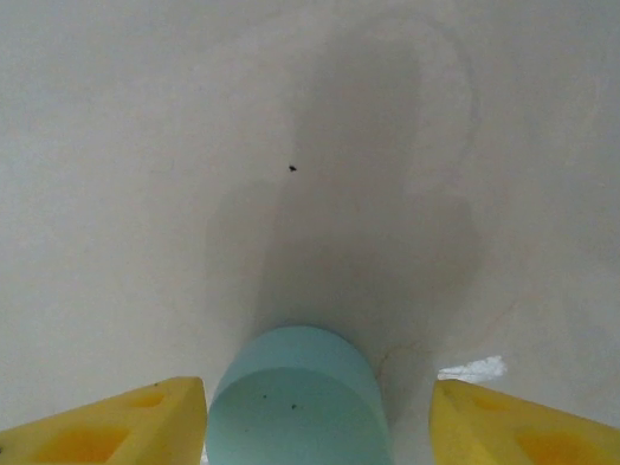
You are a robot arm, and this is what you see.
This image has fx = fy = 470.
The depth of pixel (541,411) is 7.5 centimetres.
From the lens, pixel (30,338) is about 12.6 centimetres away.
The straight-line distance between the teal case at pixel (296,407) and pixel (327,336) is 2.1 centimetres.
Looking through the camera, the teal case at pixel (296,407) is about 9.5 centimetres away.
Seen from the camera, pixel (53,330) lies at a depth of 12.5 centimetres.
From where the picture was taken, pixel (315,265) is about 11.4 centimetres away.
